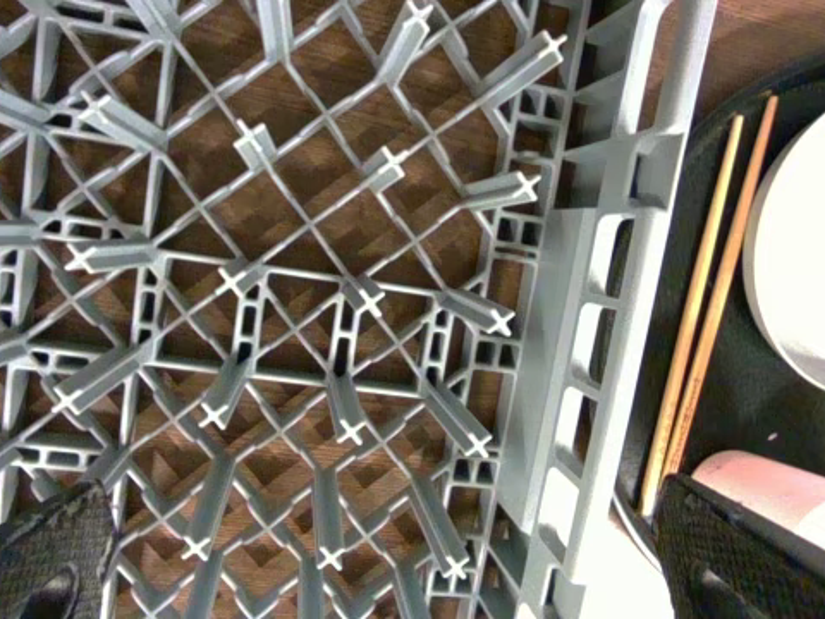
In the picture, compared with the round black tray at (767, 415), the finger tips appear lower.
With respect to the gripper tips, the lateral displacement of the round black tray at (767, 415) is 9.5 inches to the right.
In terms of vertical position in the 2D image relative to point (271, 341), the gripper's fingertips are further down.
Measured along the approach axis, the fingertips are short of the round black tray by 8.5 inches.
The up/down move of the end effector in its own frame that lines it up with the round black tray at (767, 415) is 5.6 inches down.
